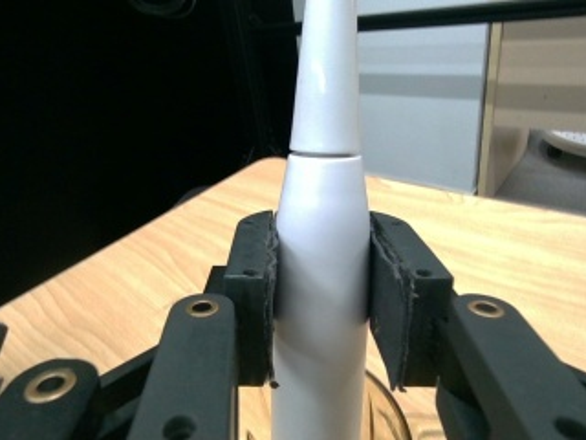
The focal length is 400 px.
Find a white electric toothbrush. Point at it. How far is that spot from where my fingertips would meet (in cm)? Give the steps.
Where the fingertips would meet: pixel (316, 242), depth ≈ 11.2 cm
White electric toothbrush: pixel (321, 220), depth ≈ 8.9 cm
Forward = object depth - fingertip depth = 8.9 - 11.2 = -2.3 cm
Right of the fingertips ≈ -0.1 cm
Down from the fingertips ≈ -0.6 cm
Distance = √(forward² + right² + down²) = √((-2.3)² + (-0.1)² + (-0.6)²) = 2.4 cm
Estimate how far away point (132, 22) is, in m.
1.184
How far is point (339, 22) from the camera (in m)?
0.088
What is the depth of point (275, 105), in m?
1.432
